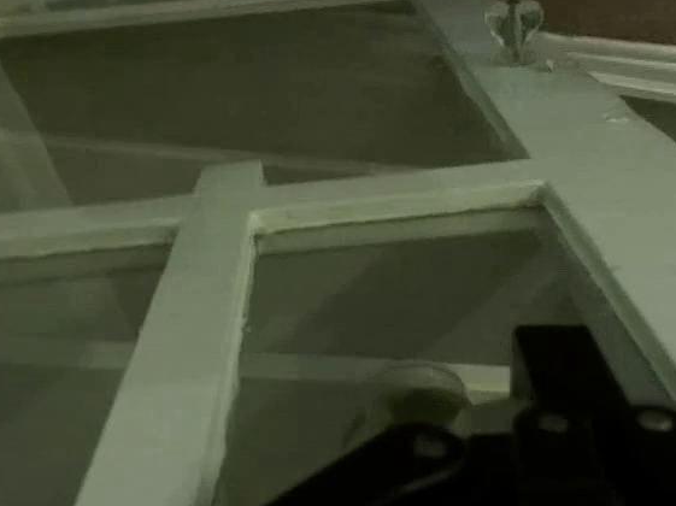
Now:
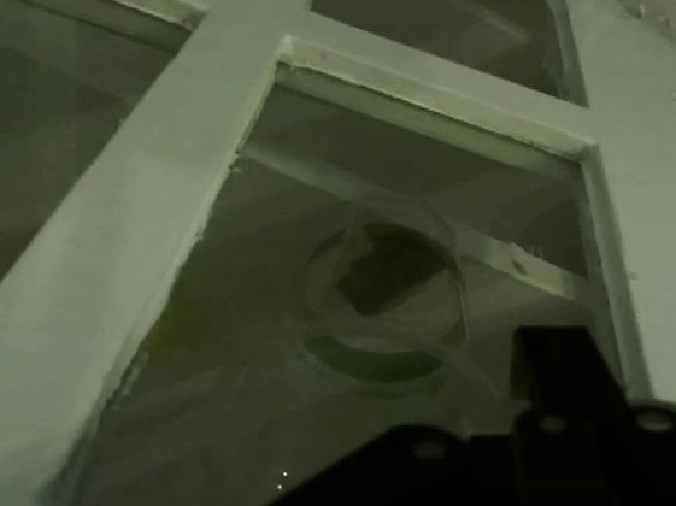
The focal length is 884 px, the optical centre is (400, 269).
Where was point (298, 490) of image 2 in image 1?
on the gripper
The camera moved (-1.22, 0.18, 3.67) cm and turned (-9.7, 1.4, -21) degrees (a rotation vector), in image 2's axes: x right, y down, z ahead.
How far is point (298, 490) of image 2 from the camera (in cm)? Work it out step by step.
Same point in image 1: it moves with the camera, so can't triangulate
Depth by eye ~ 11.1 cm
